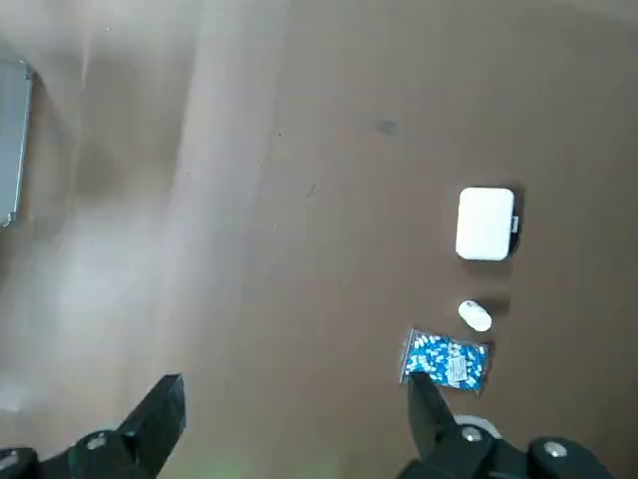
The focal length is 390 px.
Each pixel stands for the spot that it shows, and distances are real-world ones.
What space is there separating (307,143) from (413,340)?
0.361 m

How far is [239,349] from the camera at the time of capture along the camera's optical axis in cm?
64.5

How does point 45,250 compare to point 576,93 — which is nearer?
point 576,93

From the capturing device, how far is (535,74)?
57.2 centimetres

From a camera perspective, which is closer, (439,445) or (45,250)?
(439,445)

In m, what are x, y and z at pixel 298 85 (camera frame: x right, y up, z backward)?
(-0.033, 0.234, -0.578)

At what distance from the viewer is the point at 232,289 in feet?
2.065

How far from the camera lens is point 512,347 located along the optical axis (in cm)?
63.8

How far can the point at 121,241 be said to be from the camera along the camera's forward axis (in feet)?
2.032

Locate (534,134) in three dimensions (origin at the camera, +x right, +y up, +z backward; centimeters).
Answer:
(32.7, 16.3, -58.5)

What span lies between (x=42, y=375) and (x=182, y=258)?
0.329m

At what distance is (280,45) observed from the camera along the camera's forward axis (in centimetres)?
57.0

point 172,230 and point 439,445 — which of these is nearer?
point 439,445

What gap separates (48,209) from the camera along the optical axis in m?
0.612

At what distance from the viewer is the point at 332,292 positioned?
24.72 inches

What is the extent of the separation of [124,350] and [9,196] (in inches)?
11.75

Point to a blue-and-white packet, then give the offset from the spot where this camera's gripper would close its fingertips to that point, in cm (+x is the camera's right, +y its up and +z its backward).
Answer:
[454, 362], offset (22.9, -14.6, -47.9)

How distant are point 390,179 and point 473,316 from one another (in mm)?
247
